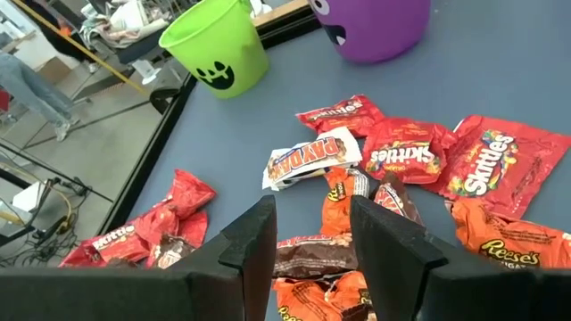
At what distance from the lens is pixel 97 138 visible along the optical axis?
3.091 m

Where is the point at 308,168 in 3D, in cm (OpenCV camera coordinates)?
(1.9, 0.4, 26.1)

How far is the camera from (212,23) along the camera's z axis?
0.375m

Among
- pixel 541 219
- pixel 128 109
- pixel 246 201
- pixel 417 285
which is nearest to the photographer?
pixel 417 285

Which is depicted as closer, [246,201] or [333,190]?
[333,190]

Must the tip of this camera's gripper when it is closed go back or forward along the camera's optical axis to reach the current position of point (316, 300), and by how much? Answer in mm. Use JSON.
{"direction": "forward", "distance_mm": 87}

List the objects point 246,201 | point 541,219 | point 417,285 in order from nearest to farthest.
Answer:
point 417,285 < point 541,219 < point 246,201

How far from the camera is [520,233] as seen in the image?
0.551 ft

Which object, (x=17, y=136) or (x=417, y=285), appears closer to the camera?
(x=417, y=285)

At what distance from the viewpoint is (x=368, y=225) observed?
0.086 meters

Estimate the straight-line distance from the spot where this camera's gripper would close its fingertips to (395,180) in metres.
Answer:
0.125

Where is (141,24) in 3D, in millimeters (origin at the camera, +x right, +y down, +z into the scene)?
(-1283, -1221, 2516)

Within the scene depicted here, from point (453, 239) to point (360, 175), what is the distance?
0.082 meters

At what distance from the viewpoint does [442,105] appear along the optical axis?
272 millimetres

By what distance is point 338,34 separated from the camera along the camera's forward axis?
330 millimetres

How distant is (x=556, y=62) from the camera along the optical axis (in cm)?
24.7

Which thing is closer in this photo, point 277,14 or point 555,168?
point 555,168

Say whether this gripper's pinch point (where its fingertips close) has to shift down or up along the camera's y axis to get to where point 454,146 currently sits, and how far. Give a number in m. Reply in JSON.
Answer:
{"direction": "up", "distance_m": 0.033}

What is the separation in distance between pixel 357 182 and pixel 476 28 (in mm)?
237

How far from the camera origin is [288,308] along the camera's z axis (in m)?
0.201

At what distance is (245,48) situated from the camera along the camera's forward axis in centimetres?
42.3

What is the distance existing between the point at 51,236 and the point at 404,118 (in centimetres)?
274.3

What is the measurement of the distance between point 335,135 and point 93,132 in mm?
3761

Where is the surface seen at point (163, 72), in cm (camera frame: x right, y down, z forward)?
(-140.9, -103.4, 327.4)

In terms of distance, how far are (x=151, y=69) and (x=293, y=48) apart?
334.1cm

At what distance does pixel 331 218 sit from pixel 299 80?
0.237 meters

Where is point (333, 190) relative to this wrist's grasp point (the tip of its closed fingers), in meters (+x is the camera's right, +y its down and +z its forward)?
(0.028, 0.003, 0.134)
